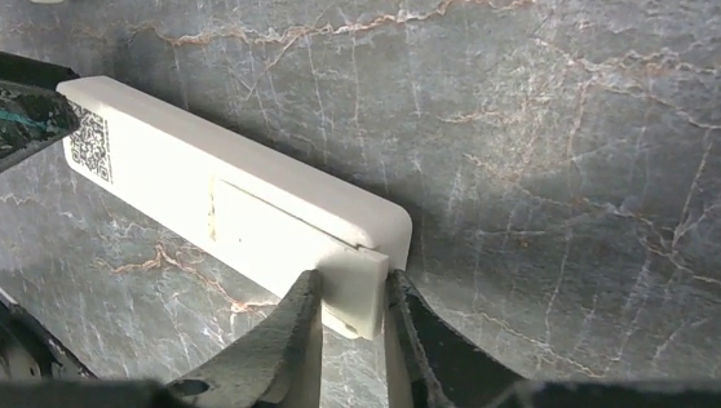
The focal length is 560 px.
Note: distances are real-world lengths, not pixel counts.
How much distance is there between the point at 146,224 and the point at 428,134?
14.6 cm

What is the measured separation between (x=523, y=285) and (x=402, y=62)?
6.4 cm

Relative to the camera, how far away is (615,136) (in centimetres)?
11.6

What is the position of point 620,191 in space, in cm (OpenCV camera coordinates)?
(5.5, -0.3, 11.8)

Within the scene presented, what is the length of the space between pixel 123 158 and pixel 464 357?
14.8 cm

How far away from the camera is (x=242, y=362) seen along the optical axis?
3.32 inches

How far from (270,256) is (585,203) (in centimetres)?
8.5

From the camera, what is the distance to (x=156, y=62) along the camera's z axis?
0.205 m

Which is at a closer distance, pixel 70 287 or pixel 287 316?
pixel 287 316

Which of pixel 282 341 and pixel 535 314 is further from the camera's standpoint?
pixel 535 314

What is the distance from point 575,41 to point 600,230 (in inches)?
1.61

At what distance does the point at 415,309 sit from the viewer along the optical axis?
0.363ft

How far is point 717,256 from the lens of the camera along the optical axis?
0.361 feet

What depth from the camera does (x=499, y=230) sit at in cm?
13.8

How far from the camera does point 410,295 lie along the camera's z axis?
12.0 cm

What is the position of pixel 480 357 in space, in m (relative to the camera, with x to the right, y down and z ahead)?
(0.019, 0.024, 0.088)

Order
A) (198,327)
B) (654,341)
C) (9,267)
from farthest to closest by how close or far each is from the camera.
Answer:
(9,267) > (198,327) > (654,341)

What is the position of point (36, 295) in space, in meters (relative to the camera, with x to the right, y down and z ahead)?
(-0.196, 0.055, 0.336)

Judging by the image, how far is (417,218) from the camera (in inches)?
5.97

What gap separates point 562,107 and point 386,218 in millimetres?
50

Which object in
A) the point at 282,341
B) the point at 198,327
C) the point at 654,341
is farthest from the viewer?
the point at 198,327

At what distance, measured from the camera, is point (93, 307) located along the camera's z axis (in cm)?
29.1

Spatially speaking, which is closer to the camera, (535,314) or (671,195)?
(671,195)
